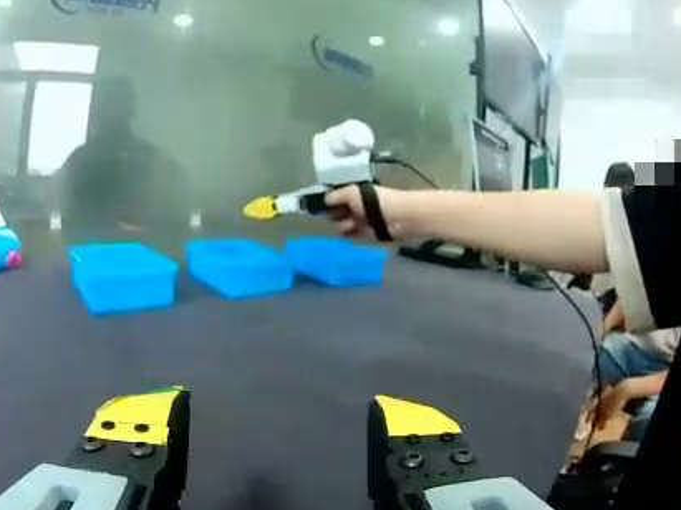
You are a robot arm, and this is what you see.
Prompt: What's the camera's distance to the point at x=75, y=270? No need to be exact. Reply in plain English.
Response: It's about 38 centimetres away.

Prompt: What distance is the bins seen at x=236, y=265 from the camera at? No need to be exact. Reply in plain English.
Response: 45 centimetres.

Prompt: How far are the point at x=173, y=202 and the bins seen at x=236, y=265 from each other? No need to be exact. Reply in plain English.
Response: It comes to 30 centimetres.

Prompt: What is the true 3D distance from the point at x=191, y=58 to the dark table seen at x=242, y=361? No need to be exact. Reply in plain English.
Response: Around 62 centimetres, point to point.

